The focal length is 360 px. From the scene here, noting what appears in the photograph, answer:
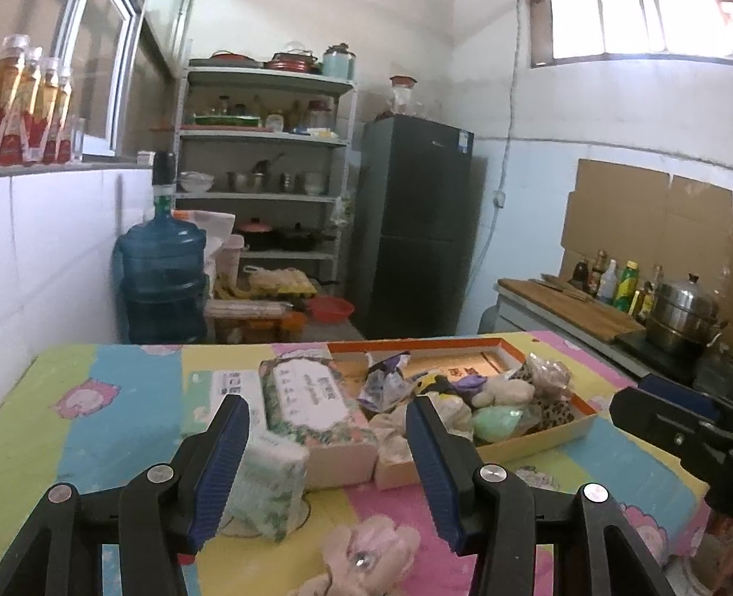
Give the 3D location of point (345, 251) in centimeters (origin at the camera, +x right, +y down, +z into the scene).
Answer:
(-14.2, -31.1, 242.4)

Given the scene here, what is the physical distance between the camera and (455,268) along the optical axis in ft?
7.853

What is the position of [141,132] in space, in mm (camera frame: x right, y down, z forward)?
(-1116, -859, 1429)

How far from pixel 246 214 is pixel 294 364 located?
2.026 meters

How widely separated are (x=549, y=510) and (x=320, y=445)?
213 mm

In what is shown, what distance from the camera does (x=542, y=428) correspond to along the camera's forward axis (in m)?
0.372

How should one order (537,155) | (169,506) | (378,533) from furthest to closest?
(537,155)
(378,533)
(169,506)

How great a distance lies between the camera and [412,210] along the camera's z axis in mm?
2095

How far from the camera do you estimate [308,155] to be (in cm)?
223.9

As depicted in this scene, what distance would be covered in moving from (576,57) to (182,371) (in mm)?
2274

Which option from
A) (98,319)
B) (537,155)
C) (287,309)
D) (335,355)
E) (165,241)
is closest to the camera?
(335,355)

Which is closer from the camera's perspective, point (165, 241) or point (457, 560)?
point (457, 560)

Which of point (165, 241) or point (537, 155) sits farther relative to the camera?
point (537, 155)

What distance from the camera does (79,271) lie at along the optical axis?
1.879ft

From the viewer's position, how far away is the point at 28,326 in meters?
0.353

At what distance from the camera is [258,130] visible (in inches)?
71.38

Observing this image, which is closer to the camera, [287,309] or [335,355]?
[335,355]

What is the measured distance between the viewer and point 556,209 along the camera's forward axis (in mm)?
1740

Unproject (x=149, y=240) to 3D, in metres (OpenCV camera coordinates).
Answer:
(-0.599, -0.167, 0.869)

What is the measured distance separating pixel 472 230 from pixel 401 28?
1.636 metres

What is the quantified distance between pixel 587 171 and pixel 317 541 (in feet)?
6.281

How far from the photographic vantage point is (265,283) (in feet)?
4.953

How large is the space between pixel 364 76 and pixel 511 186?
4.123 feet
